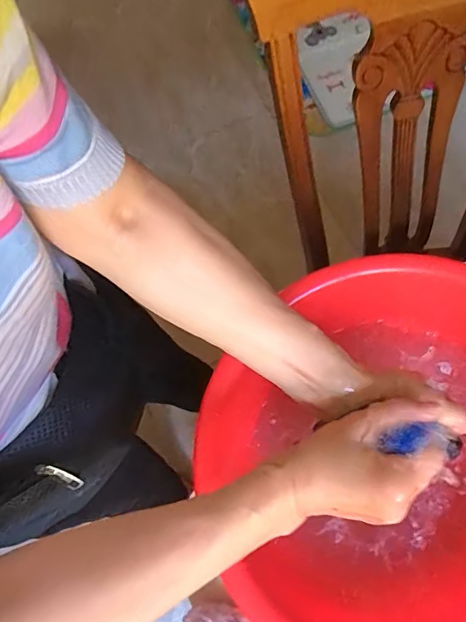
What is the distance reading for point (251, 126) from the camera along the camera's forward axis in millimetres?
1757

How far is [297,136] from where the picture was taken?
63.9 cm

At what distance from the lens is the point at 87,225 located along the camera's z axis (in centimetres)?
32.3

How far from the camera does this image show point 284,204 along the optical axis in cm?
171.9

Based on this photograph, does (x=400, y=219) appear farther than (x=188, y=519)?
Yes

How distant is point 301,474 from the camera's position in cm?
30.1

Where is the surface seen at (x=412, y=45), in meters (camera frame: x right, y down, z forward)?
(0.240, -0.345, 0.593)

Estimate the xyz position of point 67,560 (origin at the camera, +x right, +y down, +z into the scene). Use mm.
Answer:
(-96, 149, 271)

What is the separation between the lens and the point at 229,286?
343 mm

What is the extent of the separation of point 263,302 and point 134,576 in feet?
0.650

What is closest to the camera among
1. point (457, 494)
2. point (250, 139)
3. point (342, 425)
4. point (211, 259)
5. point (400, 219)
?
point (342, 425)

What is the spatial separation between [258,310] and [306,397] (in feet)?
0.268

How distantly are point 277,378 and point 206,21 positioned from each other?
6.712 ft

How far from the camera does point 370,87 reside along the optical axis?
2.077 ft

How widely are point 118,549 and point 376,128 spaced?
2.127 feet

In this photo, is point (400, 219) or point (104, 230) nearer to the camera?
point (104, 230)

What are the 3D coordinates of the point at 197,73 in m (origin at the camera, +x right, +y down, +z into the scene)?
(-0.116, -0.915, 1.892)

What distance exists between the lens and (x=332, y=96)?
1723 millimetres

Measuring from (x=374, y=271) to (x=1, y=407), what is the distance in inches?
13.40

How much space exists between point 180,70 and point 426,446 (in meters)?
1.936

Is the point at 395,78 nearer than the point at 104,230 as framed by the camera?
No

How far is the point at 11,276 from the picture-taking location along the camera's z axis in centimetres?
28.5

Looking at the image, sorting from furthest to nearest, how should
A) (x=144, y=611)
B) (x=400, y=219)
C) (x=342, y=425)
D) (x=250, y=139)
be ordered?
1. (x=250, y=139)
2. (x=400, y=219)
3. (x=342, y=425)
4. (x=144, y=611)
